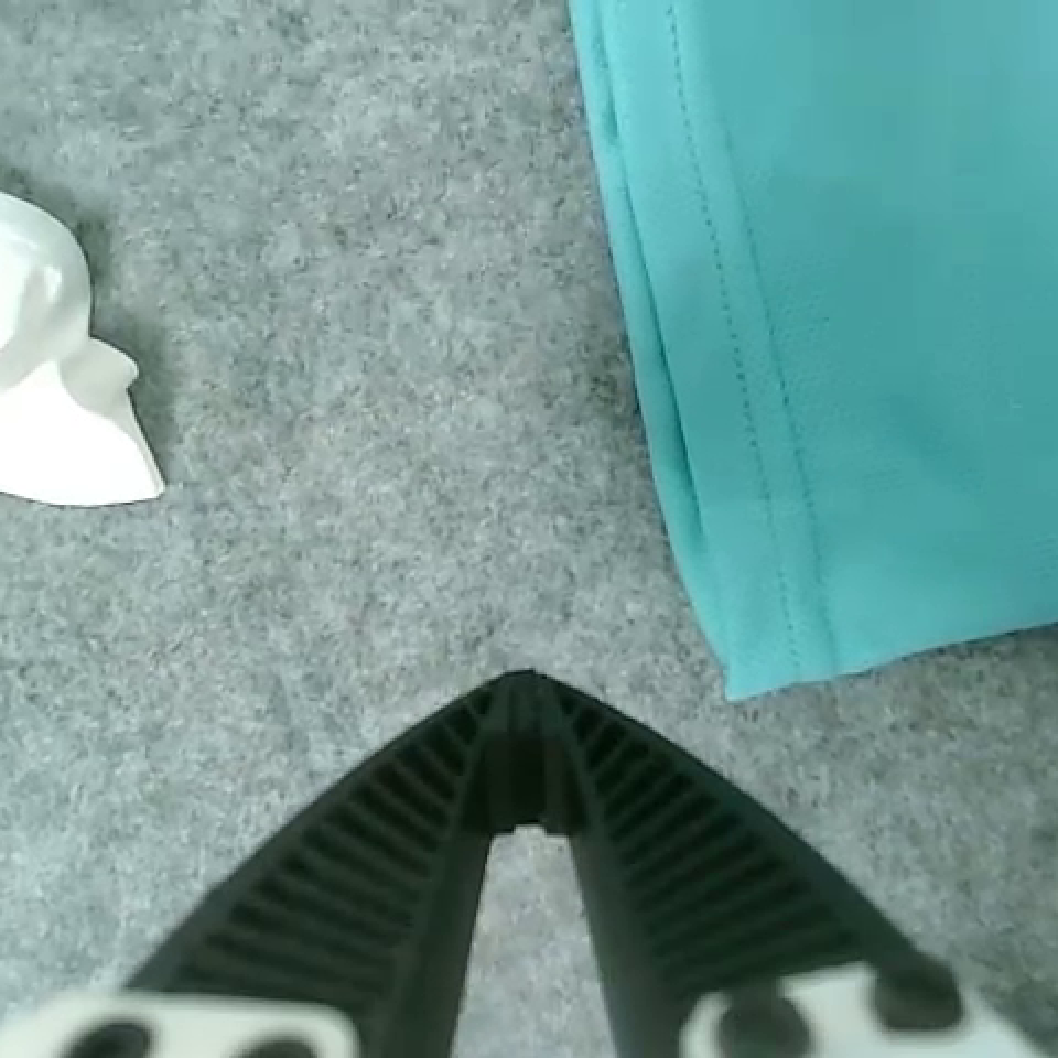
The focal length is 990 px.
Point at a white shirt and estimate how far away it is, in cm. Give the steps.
Pixel: (7, 355)
Edges: (29, 203), (29, 499)
Apparent span = 499 - 203 = 296 px
Actual span: about 5.4 cm
Distance from the camera = focal length * actual span / apparent span = 990 * 5.4 / 296 = 18.1 cm
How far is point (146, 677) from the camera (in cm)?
20.0
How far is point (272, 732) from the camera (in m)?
0.197
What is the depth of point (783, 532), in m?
0.178
